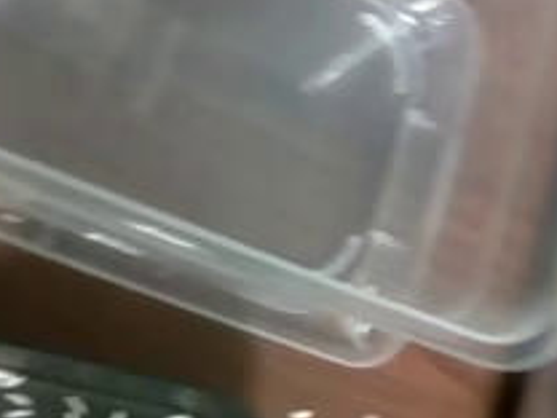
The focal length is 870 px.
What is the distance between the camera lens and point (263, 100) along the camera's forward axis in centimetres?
29.4

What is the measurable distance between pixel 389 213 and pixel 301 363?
60mm

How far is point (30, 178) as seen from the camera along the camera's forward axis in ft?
0.571

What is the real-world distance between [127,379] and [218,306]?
37mm

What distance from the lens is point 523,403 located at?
1.041ft

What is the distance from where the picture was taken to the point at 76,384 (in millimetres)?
265

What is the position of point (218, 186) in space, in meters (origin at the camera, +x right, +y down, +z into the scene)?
(-0.020, -0.008, 0.286)

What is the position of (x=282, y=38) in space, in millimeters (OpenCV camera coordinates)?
(1, -59, 299)

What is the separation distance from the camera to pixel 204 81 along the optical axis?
0.288m

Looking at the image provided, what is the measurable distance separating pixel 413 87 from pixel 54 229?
0.447ft

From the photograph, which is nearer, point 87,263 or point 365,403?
point 87,263

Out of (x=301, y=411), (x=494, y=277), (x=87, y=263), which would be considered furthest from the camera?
(x=494, y=277)

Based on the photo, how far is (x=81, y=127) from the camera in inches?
10.72

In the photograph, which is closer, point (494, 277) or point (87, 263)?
point (87, 263)

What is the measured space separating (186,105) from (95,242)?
0.054 meters

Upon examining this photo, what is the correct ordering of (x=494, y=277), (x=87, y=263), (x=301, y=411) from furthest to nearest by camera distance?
(x=494, y=277), (x=301, y=411), (x=87, y=263)

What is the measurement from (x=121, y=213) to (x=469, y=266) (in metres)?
0.174

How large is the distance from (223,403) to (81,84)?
0.109 meters

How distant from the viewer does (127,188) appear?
275mm

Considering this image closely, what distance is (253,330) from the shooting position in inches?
11.25

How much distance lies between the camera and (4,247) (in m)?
0.264

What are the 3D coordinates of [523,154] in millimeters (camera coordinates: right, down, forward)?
(91, -21, 330)
